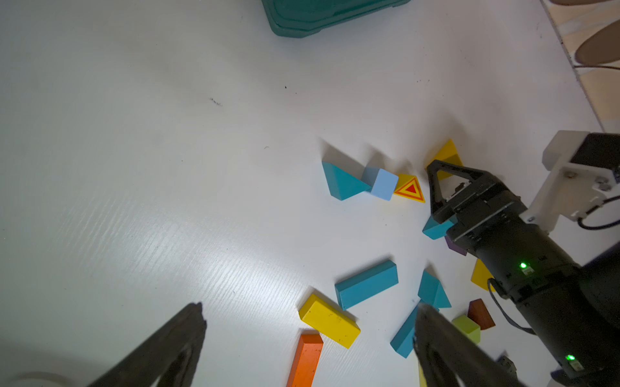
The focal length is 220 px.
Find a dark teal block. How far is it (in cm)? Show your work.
Position in the image: (356, 289)
Edge pixels: (337, 298), (396, 269)
Apparent size = sqrt((396 - 337)**2 + (298 - 269)**2) = 66 px
Real size ~ 9.1 cm
Distance from the camera = focal length * real size / apparent size = 220 * 9.1 / 66 = 30.3 cm
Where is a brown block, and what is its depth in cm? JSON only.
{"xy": [479, 315], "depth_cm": 37.7}
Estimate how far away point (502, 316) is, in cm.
43.1
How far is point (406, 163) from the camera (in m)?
0.29
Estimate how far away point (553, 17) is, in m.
0.33
